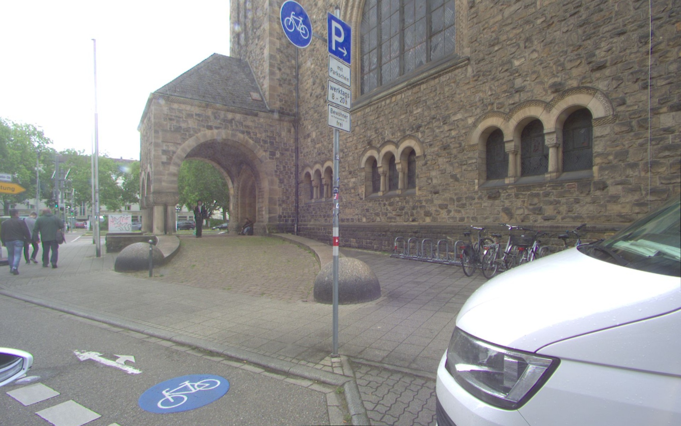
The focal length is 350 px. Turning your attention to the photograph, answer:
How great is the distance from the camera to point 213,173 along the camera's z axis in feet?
213

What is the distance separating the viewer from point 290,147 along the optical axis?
19.2 meters

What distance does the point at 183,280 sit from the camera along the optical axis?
855 cm

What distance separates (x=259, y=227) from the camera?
19.3 m

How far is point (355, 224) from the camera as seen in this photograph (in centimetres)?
1489

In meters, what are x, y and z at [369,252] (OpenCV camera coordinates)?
(1.10, 1.24, 13.38)

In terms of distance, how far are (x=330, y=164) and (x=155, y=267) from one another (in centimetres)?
905

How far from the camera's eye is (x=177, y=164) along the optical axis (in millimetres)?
16007

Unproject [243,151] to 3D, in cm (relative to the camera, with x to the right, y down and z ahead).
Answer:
(-519, -352, 1862)

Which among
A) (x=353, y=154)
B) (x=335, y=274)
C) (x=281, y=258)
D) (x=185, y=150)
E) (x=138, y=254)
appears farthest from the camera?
(x=185, y=150)

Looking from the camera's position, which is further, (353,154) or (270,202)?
(270,202)

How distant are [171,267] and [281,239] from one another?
7.29 m

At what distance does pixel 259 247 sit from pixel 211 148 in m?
8.78

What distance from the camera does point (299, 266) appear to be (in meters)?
10.0

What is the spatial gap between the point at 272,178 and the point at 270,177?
0.13 meters

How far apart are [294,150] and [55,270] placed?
39.7 ft

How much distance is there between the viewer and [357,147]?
14.8m

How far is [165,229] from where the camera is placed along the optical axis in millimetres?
15903

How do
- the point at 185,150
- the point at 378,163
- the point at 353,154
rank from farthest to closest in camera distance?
1. the point at 185,150
2. the point at 353,154
3. the point at 378,163

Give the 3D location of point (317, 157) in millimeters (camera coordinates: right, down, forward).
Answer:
(-1156, -3038, 17637)

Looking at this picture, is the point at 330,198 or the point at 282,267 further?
the point at 330,198

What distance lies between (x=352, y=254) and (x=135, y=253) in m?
6.95

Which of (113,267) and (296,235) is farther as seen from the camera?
(296,235)
